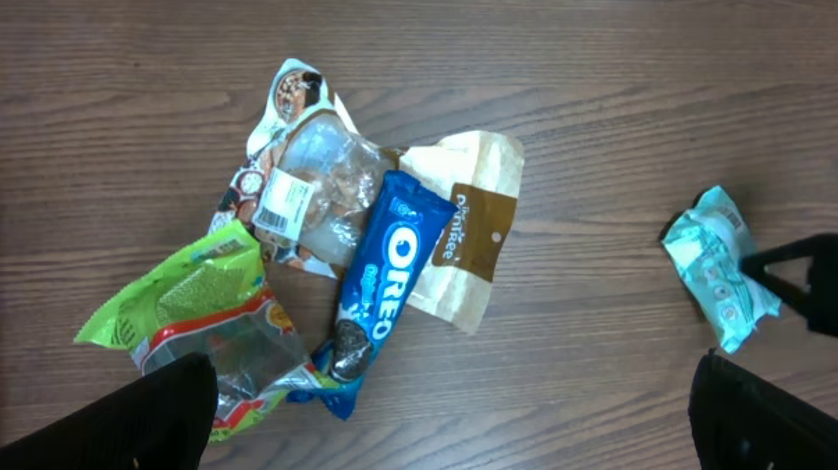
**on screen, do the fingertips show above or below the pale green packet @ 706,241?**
below

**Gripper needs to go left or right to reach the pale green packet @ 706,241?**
right

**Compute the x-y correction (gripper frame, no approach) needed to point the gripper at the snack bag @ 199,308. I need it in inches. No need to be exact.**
7 to the left, 5 down

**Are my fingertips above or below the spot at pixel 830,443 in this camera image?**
above

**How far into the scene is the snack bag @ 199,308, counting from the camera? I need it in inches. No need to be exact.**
12

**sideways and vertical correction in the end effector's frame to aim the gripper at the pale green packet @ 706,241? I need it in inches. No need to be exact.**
9 to the right, 5 down

